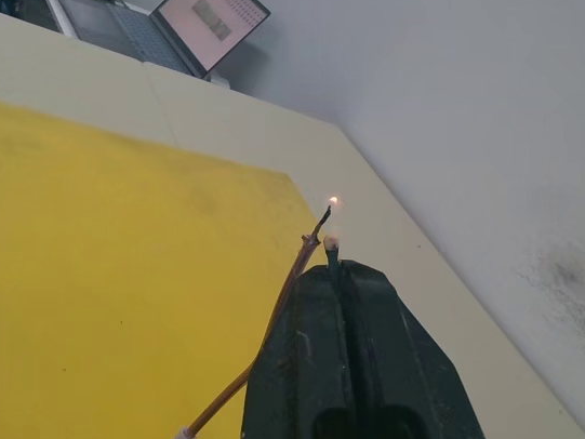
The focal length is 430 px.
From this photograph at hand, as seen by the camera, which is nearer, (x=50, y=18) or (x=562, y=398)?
(x=562, y=398)

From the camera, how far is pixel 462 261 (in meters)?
0.627

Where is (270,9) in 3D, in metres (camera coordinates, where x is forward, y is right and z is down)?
(1.058, -0.053, -0.523)

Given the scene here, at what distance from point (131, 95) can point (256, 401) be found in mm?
497

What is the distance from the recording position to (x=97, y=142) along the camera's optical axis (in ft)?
1.221

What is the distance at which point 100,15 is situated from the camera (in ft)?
3.218

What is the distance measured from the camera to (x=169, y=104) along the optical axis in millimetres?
523

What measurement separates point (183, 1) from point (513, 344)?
1.085 meters

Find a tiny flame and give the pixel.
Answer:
(332,201)

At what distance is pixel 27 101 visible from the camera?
38.1 centimetres

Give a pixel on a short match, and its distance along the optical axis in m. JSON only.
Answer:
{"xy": [330, 245], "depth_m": 0.095}

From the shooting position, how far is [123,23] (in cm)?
102.1

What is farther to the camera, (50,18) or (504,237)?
(50,18)

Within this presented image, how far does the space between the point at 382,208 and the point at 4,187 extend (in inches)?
19.38

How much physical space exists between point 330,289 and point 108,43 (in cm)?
98.5

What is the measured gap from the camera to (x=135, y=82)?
521mm

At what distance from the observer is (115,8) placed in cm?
107.1

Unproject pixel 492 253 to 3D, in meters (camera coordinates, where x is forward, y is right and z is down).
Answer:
(0.596, 0.287, 0.049)

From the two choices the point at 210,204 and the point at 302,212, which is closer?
the point at 210,204

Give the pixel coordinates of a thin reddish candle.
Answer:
(268,331)
